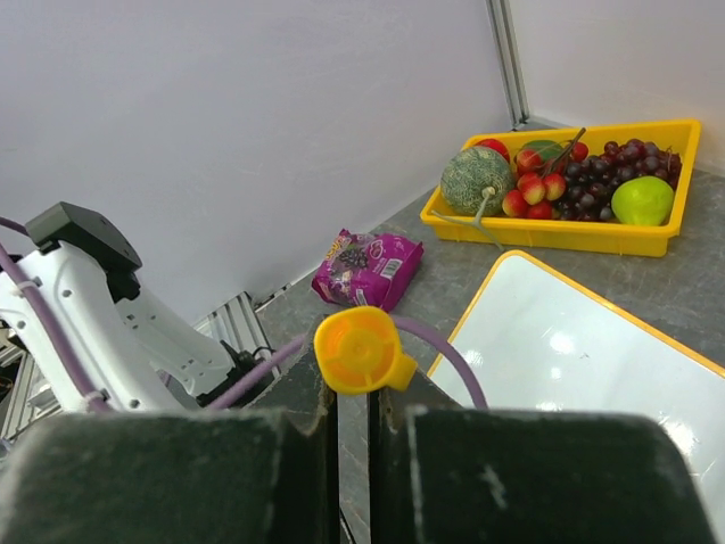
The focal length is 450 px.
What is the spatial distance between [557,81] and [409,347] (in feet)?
1.98

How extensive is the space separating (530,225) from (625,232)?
0.12 m

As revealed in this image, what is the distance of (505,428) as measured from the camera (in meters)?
0.04

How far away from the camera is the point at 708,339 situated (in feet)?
1.62

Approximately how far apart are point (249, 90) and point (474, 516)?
0.81 m

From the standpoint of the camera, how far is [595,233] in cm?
60.3

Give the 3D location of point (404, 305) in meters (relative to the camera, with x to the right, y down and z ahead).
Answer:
(0.068, 0.054, 0.722)

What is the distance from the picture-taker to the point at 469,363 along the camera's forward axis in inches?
17.13

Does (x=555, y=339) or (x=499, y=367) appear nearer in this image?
(x=555, y=339)

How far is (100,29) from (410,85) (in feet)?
1.73

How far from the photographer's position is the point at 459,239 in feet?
2.50

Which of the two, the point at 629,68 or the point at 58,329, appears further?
the point at 629,68

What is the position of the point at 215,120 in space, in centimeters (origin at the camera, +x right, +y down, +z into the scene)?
(-24.8, -25.7, 74.9)

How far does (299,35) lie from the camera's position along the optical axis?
0.74 meters

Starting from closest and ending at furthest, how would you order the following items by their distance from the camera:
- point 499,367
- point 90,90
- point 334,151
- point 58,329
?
point 58,329
point 499,367
point 90,90
point 334,151

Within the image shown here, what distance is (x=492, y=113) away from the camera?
981mm

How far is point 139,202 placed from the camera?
759 mm

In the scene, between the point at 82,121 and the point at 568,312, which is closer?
the point at 568,312

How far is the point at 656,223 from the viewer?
0.59 meters

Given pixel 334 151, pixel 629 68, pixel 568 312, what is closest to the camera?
pixel 568 312

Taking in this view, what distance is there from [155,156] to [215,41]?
209 millimetres

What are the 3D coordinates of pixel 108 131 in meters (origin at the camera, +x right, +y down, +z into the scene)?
(-0.398, -0.220, 0.690)

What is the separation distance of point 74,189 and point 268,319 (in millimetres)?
385
